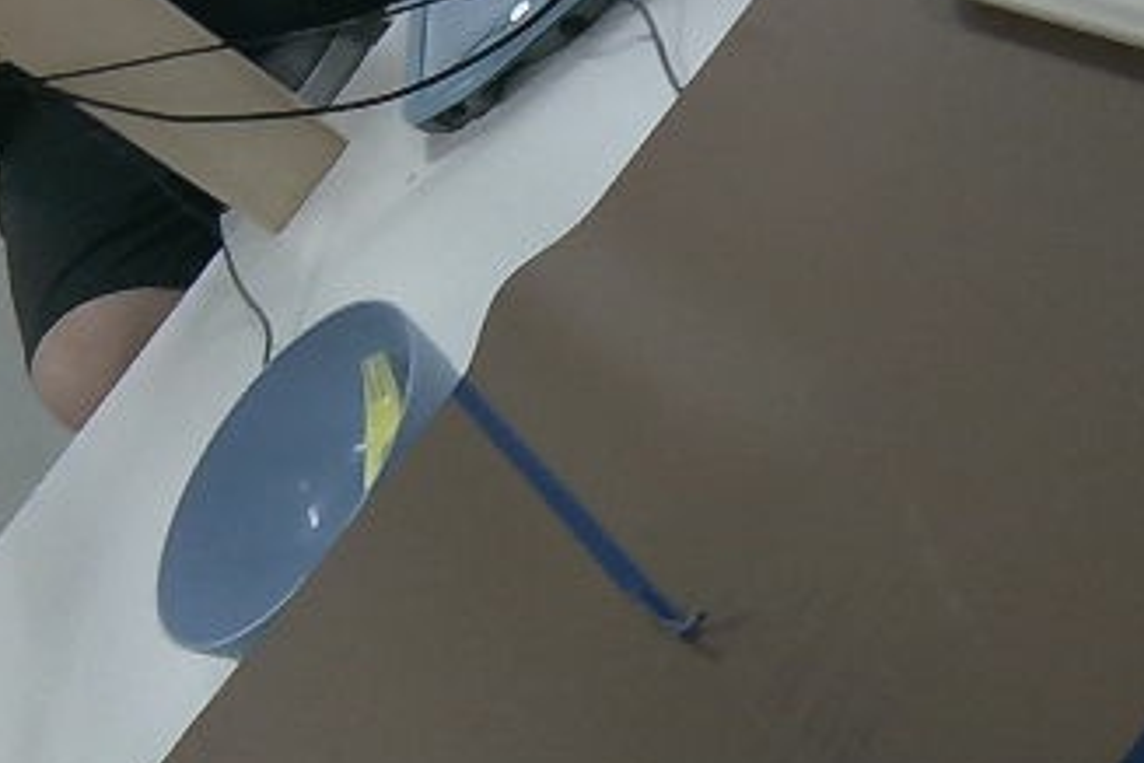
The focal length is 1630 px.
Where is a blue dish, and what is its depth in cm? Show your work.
Location: (292, 467)
Opposite edges: (164, 627), (406, 318)
Apparent span = √((406 − 164)² + (627 − 318)²) = 392 px
Physical span ≈ 19.2 cm
Distance = focal length × physical span / apparent span = 1630 × 19.2 / 392 = 79.8 cm
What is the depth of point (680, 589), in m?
0.54
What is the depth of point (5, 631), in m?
1.21
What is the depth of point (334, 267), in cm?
113.3
